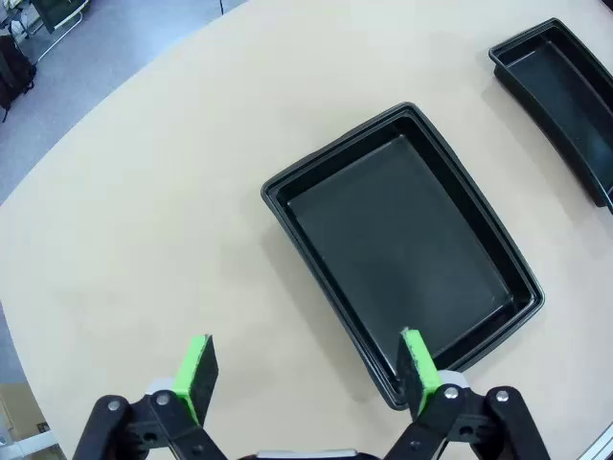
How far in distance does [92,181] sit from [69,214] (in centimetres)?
4.4

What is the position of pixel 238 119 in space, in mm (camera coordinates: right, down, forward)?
(-61, -105, 297)

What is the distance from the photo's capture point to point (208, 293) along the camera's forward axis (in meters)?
0.272

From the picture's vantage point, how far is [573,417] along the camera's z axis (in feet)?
0.694

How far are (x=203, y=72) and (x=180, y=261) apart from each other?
190mm

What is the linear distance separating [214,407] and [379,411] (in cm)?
13.4

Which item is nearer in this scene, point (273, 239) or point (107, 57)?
point (273, 239)

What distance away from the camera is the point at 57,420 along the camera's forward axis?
0.267m

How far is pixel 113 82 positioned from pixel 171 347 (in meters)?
1.578

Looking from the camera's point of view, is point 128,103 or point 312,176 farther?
point 128,103

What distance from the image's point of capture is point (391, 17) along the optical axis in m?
0.300

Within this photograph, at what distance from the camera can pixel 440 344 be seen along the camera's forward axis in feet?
0.793

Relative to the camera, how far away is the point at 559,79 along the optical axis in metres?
0.268

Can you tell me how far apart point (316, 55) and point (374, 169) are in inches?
5.14

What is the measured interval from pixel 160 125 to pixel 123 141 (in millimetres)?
46

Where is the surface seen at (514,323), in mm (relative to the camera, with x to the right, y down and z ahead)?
(150, 63, 210)

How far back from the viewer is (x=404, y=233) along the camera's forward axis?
0.261 metres

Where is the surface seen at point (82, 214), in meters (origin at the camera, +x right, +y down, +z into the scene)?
(-0.229, -0.021, 0.302)

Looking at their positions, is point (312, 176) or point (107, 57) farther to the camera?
point (107, 57)

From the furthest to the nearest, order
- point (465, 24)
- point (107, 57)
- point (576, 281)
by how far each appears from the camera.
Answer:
point (107, 57) > point (465, 24) > point (576, 281)

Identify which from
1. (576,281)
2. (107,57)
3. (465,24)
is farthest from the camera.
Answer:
(107,57)

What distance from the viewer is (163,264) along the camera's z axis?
0.281 meters

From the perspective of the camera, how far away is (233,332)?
264 mm
